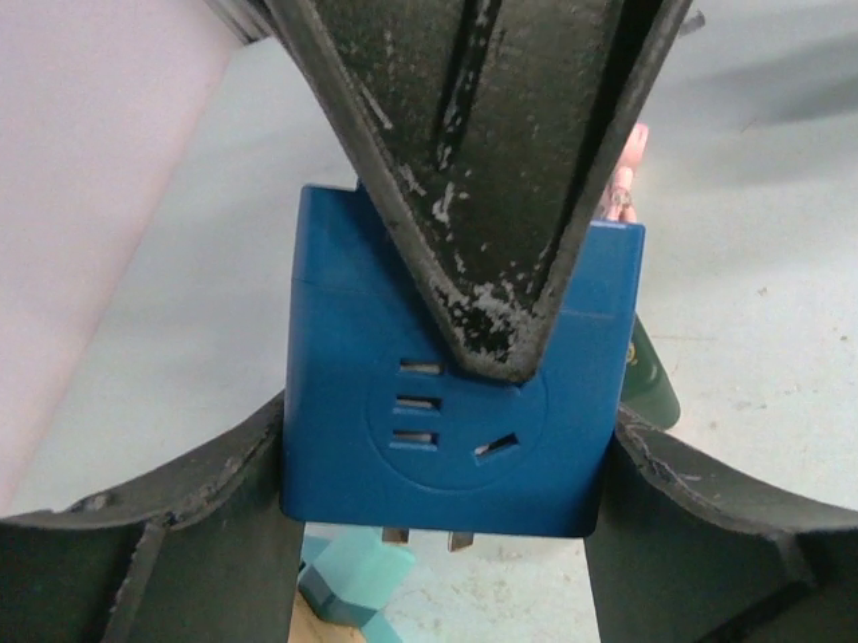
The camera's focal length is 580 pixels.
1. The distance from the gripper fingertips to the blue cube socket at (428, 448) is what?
50 mm.
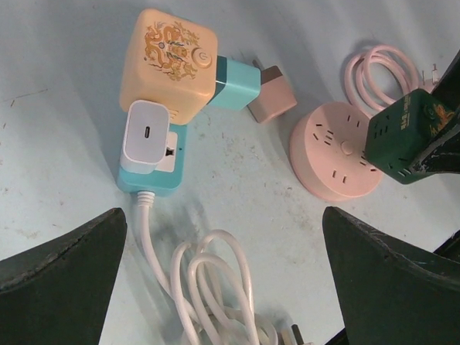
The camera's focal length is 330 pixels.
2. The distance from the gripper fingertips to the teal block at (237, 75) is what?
145 mm.
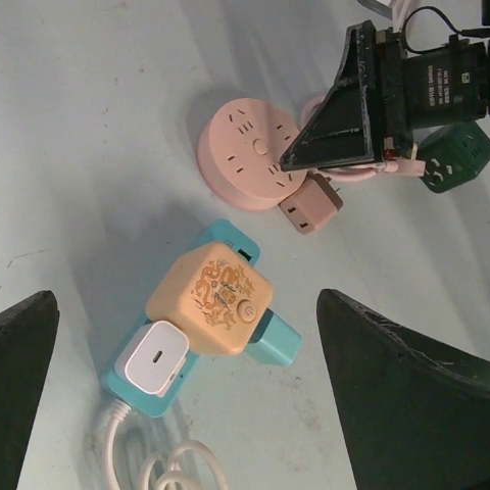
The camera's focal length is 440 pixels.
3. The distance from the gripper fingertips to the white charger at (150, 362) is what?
130 mm.
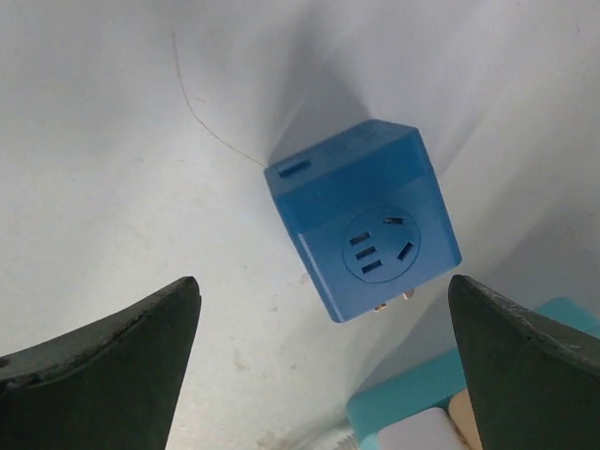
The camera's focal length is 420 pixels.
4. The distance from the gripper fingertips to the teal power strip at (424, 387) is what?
130 mm.
